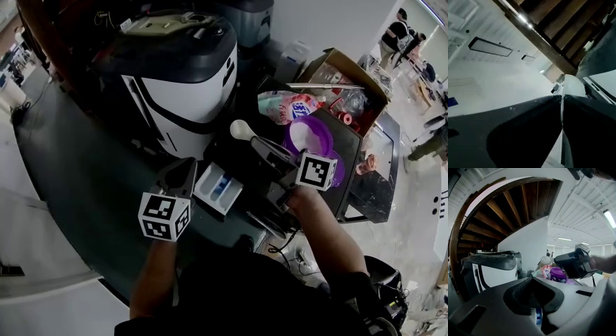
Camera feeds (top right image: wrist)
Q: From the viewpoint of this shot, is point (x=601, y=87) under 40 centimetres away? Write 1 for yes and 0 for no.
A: 0
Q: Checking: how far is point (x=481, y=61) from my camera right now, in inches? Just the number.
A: 112.2
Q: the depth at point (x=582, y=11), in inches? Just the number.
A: 50.5
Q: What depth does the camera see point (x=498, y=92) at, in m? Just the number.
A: 2.506
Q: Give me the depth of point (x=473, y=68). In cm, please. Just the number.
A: 241.5
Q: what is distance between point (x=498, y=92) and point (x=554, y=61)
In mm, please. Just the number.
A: 1420
